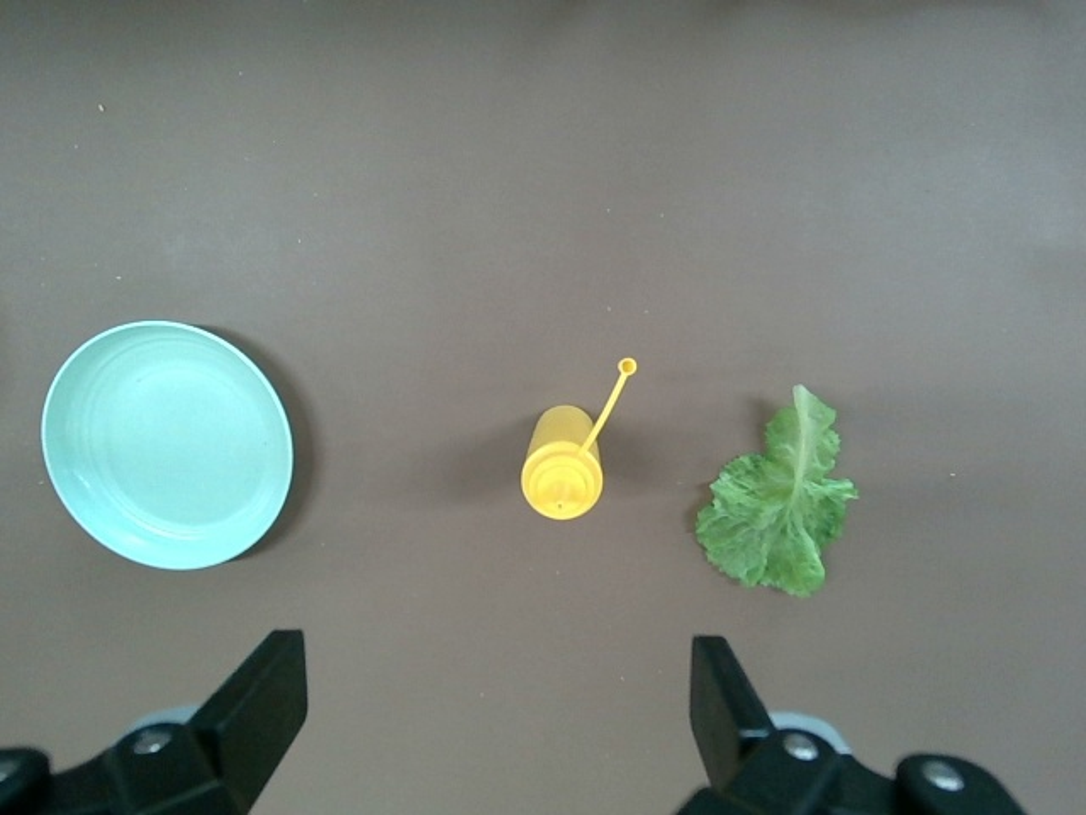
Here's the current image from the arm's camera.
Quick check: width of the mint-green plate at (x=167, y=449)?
Something like 20 centimeters.
